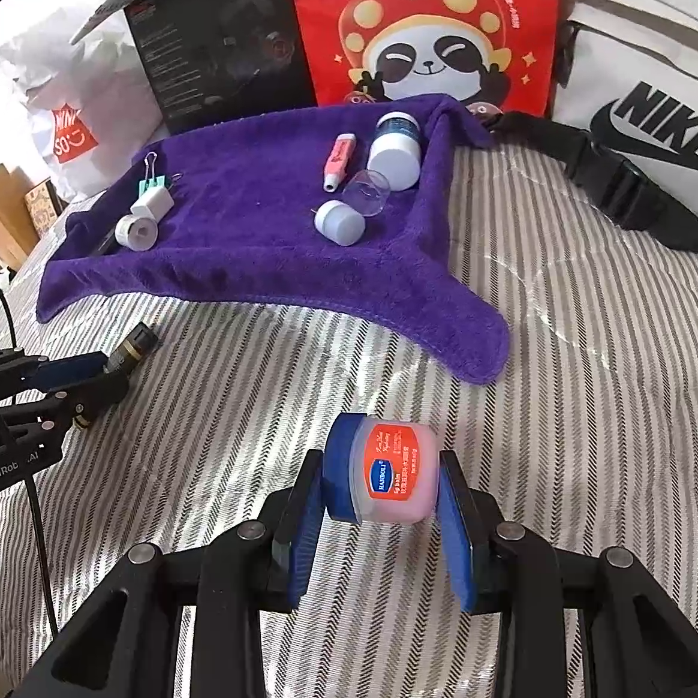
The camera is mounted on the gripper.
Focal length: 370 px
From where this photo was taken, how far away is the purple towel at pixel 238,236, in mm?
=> 233 mm
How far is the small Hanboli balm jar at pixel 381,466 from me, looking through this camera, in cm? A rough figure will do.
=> 11 cm
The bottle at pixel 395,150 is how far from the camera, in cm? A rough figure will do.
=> 21 cm
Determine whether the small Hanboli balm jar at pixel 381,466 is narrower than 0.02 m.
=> no
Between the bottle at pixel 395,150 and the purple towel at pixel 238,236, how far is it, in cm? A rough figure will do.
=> 12 cm
